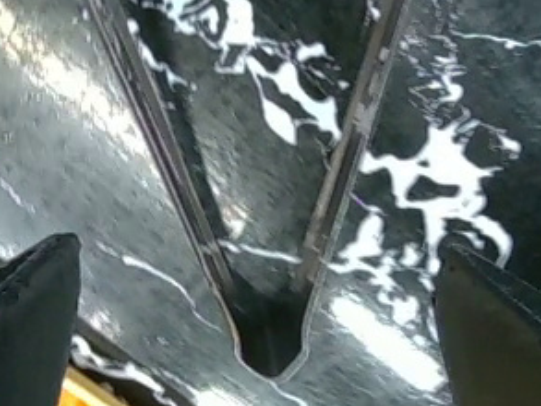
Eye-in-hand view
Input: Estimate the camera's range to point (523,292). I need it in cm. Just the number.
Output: 11.7
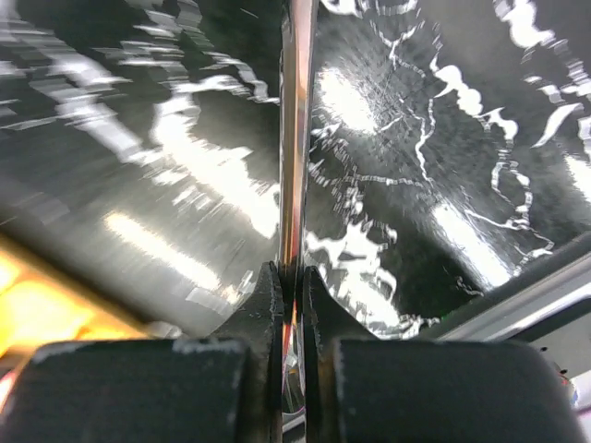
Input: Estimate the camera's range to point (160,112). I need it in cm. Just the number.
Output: 16.1
